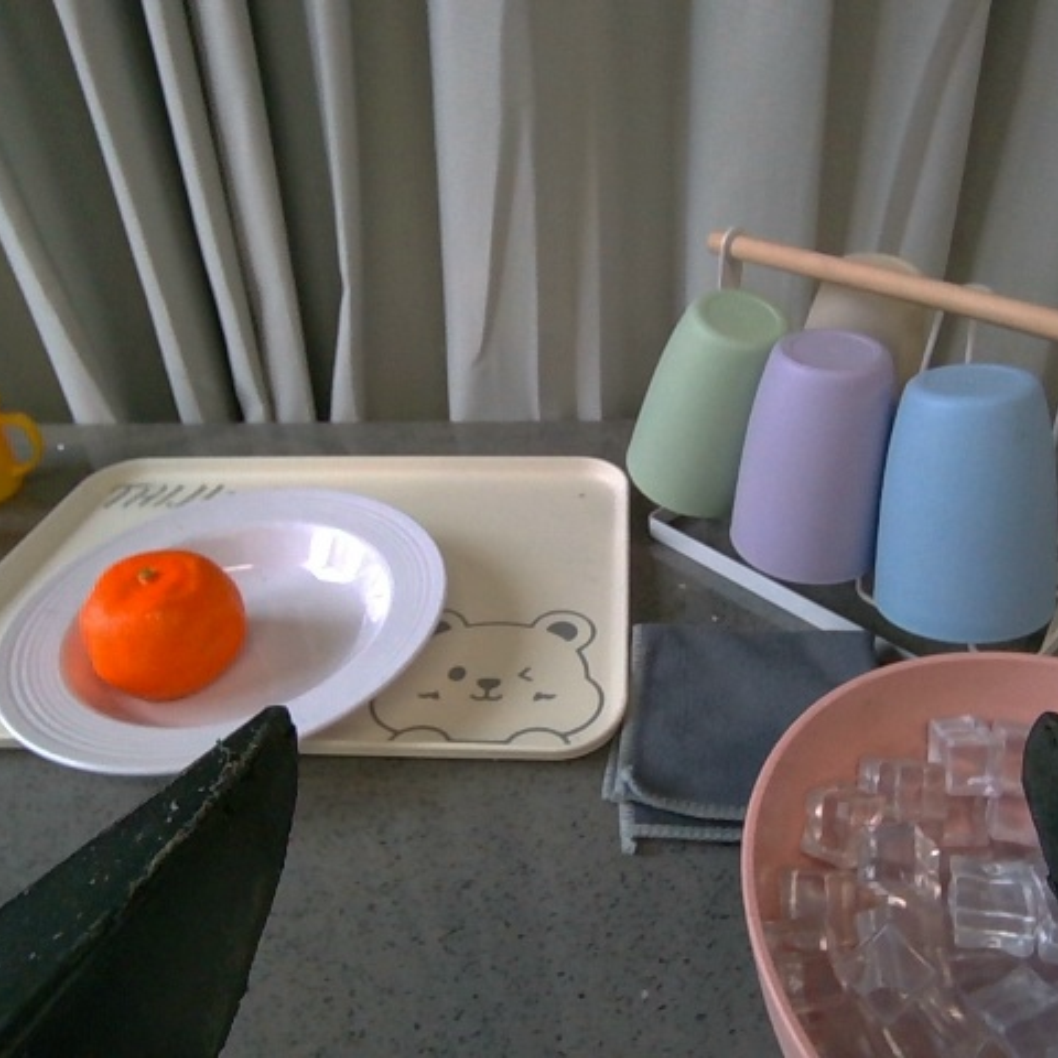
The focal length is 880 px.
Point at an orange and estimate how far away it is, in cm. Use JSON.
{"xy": [162, 624], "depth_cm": 40.0}
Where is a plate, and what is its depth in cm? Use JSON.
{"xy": [358, 598], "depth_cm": 47.8}
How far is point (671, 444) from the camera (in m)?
0.455
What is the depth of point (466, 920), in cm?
33.1
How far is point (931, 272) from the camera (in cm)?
59.4
